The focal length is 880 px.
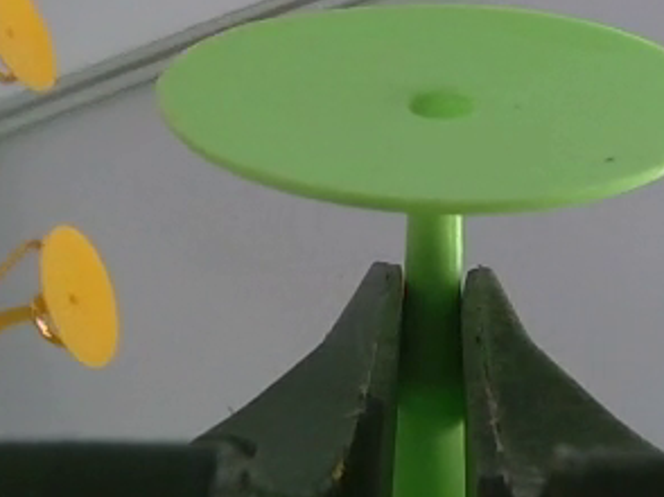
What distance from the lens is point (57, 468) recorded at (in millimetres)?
37

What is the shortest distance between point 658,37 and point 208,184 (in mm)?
451

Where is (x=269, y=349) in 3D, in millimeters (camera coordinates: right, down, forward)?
(-56, 93, 857)

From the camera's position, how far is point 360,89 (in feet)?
0.40

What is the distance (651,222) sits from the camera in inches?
29.95

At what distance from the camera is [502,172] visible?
0.10 m

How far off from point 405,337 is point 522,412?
0.139ft

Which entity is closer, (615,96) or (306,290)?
(615,96)

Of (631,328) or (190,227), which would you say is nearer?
(631,328)

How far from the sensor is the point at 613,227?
2.522ft

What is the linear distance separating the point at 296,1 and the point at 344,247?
239 mm

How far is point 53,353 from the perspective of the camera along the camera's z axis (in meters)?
0.91

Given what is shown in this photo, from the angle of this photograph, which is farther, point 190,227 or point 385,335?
point 190,227

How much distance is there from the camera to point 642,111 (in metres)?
0.11

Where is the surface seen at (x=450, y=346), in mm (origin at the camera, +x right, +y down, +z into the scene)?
(17, 14, 126)

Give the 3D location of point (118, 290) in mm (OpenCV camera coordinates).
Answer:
(-205, 39, 896)

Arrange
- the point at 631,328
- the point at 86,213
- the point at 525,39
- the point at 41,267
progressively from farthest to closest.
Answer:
the point at 86,213
the point at 631,328
the point at 41,267
the point at 525,39

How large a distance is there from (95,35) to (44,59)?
0.30 m

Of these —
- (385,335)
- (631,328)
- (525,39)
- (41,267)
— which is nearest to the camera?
(385,335)

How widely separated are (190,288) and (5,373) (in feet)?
0.63

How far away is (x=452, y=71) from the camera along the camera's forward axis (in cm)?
12.5

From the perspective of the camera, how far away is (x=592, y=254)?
0.77m

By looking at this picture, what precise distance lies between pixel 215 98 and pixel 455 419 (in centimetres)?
5.5
